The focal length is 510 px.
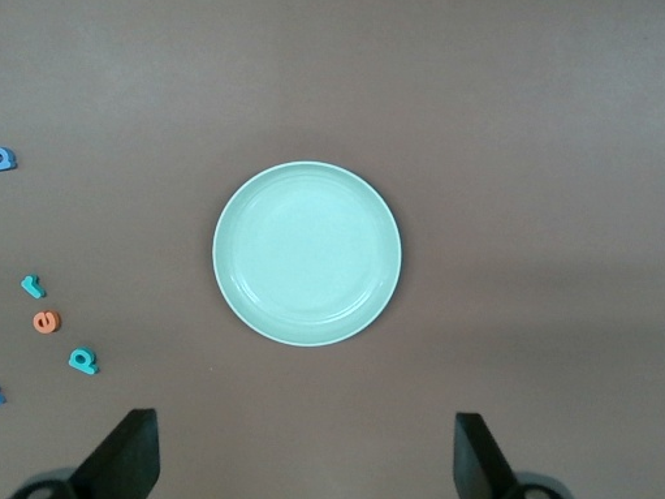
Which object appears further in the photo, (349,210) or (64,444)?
(64,444)

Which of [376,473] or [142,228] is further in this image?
[376,473]

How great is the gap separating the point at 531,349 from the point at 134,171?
19.06 inches

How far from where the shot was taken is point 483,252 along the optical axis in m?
0.55

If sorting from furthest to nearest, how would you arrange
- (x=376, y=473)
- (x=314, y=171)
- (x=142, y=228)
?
(x=376, y=473)
(x=142, y=228)
(x=314, y=171)

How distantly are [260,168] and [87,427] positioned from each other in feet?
1.23

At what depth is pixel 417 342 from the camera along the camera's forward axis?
0.57 m

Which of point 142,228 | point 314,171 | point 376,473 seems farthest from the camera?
point 376,473

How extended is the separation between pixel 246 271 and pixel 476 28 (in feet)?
1.15

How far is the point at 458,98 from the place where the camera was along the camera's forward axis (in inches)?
20.49

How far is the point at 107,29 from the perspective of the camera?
0.52 metres

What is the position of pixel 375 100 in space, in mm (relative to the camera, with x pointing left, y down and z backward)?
(-45, -156, -524)

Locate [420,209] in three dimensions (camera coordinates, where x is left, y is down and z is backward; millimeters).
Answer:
(-96, -44, -544)

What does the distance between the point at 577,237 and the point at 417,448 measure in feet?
1.00

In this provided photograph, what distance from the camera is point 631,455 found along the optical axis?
58.6 centimetres

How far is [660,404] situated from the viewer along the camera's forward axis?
573 mm

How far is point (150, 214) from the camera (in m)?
0.56

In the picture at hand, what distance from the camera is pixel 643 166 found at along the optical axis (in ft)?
1.72

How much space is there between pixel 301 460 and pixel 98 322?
0.941 ft

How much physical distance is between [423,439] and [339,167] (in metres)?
0.33

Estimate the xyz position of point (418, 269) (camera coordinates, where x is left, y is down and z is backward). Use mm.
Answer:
(-95, 21, -556)

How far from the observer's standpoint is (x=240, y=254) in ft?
1.80
